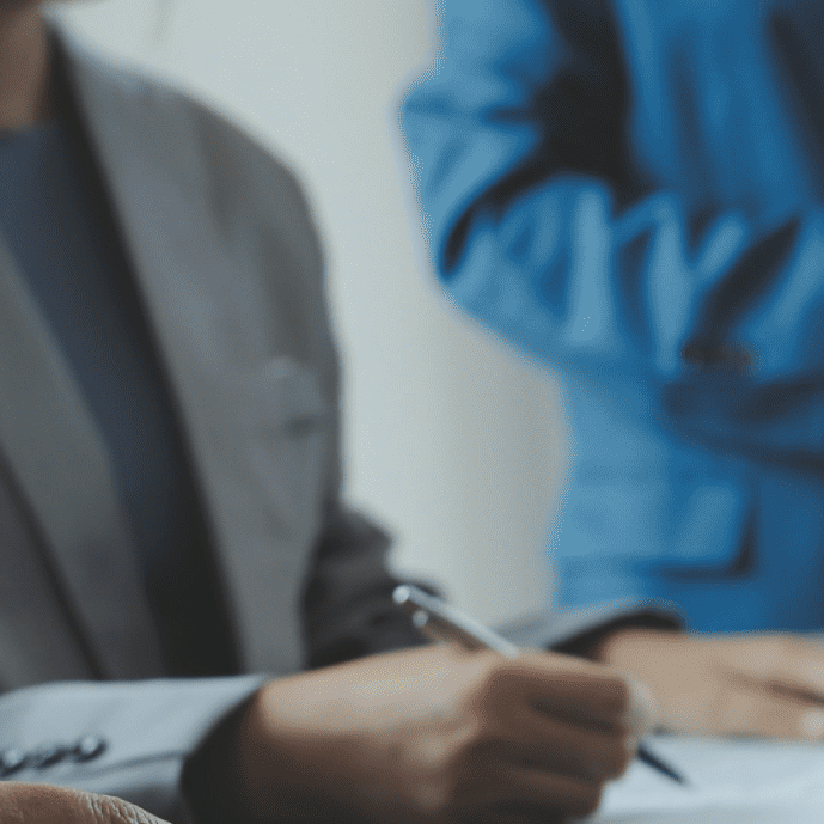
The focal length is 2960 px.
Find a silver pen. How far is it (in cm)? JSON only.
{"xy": [489, 644], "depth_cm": 101.6}
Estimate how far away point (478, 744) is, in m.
0.94
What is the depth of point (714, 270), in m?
1.48
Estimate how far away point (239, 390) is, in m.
1.33
